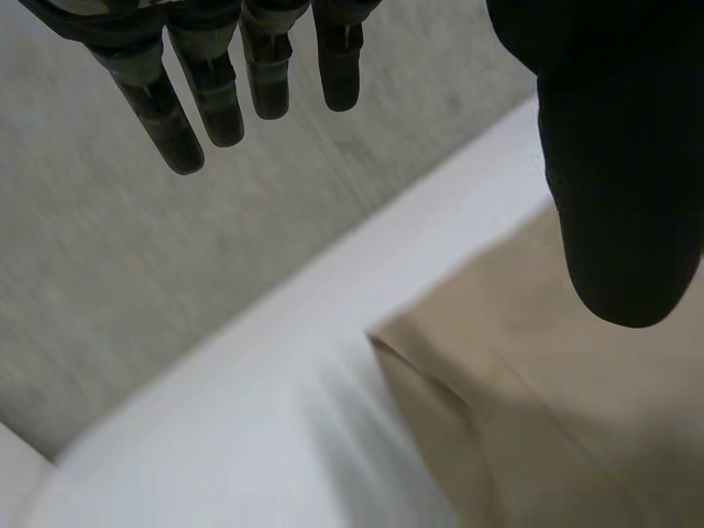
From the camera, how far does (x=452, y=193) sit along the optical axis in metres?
0.574

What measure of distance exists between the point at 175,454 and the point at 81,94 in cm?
43.9

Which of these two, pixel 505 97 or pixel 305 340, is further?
pixel 505 97

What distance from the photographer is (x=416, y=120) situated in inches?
26.38

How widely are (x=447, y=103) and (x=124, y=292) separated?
55.2 cm

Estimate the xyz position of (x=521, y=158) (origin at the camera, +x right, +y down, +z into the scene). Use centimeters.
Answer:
(21.3, -13.7, 54.2)

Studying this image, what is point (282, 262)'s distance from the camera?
0.643m

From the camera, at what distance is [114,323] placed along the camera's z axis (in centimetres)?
58.3

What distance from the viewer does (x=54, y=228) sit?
1.771 feet

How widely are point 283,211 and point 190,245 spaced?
13.7 centimetres

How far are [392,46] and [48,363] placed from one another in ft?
2.134

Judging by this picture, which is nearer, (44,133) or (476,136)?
(44,133)

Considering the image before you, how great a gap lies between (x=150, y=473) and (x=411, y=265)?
333 millimetres

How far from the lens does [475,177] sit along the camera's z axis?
0.578 m

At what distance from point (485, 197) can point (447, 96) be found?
0.829 feet

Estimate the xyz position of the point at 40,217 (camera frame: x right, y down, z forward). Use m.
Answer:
(-0.390, -0.063, 0.533)

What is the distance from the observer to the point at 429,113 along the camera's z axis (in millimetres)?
675

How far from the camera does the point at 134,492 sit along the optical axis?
397 millimetres

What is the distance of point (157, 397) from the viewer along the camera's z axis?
55.9 centimetres

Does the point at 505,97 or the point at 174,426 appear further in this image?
the point at 505,97

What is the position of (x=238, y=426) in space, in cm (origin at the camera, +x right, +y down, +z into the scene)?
(-10.6, 14.7, 39.9)
